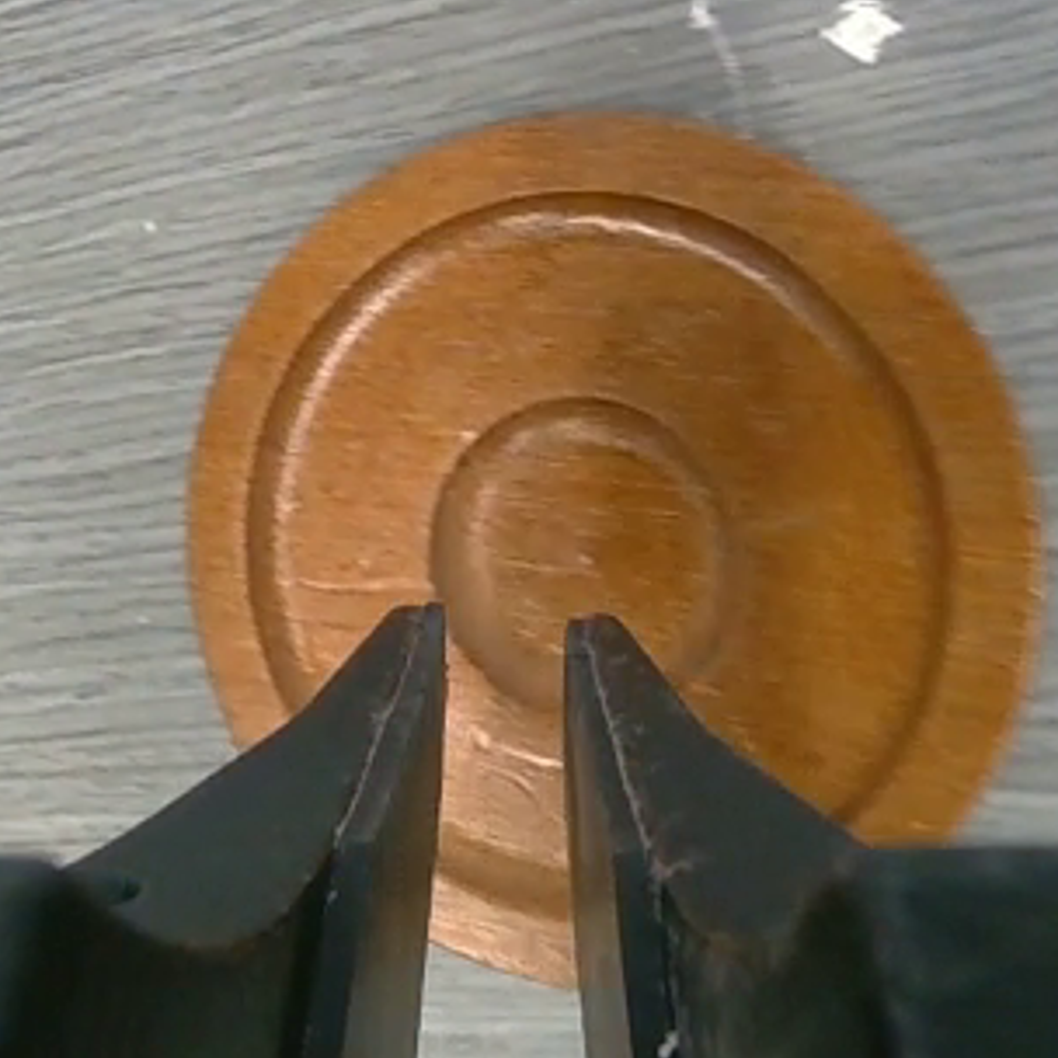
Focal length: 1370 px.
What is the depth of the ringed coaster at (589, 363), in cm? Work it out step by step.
True size ~ 10.8 cm
Edges: (214, 678), (994, 369)
Apparent size = sqrt((994 - 214)**2 + (678 - 369)**2) = 839 px
Depth = focal length * true size / apparent size = 1370 * 10.8 / 839 = 17.6 cm
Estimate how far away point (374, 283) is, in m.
0.175
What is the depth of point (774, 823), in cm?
8.6
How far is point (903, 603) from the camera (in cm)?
15.9
